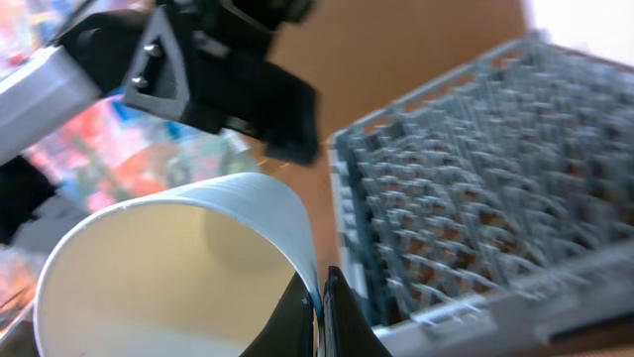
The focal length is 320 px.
How far off is point (370,251) from whoever took this picture? Give it in mm. No need to be exact. around 511 mm
Which is further into the scene, point (538,158) or point (98,96)? point (538,158)
How far off is point (451,210) from whoever took this picture? Give it in mm. No need to be exact. around 499 mm
